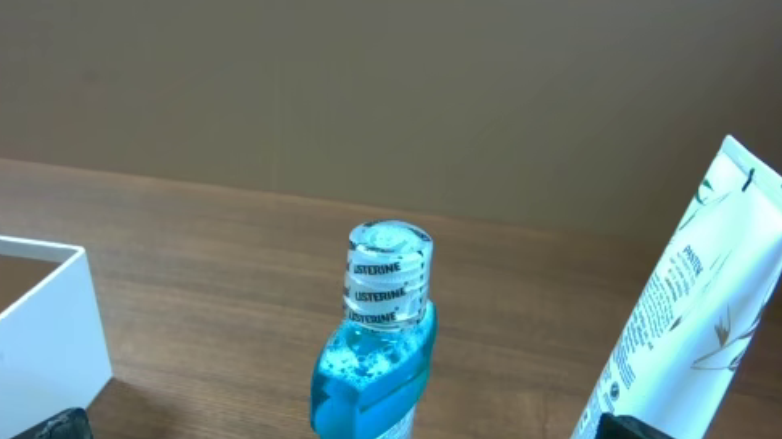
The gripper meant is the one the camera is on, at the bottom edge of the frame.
Q: how far left or right do the fingers have to go to be in line with the white tube
Round it.
A: 12cm to the right.
Q: Question for the scene: gripper goes 10cm ahead in its facing direction — is the blue mouthwash bottle still beyond it?
A: No.
Q: how far in front of the tool tip is the white tube, along the approach
Round it.
A: Approx. 8cm.
